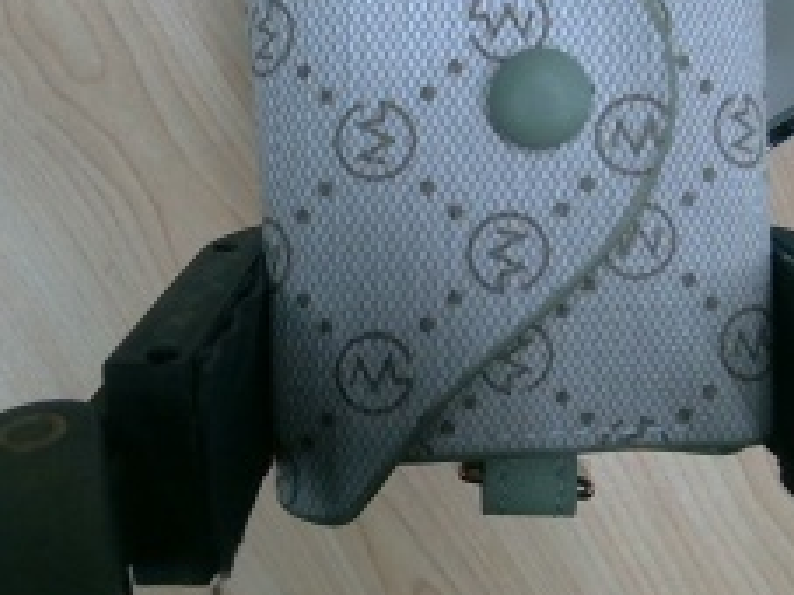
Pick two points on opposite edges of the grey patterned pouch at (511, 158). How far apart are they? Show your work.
Actual size ≈ 5.4 cm
Opposite edges: (262, 165), (763, 152)
Size in the image = √((763 - 262)² + (165 - 152)²) = 501 px
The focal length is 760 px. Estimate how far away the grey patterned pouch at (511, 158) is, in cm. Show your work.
Distance from the camera = focal length × actual size / size in the image = 760 × 5.4 / 501 = 8.2 cm
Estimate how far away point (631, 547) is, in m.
0.245
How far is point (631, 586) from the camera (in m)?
0.247
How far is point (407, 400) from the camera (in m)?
0.081
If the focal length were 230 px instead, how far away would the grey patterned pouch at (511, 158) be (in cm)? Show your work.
Distance from the camera = focal length × actual size / size in the image = 230 × 5.4 / 501 = 2.5 cm
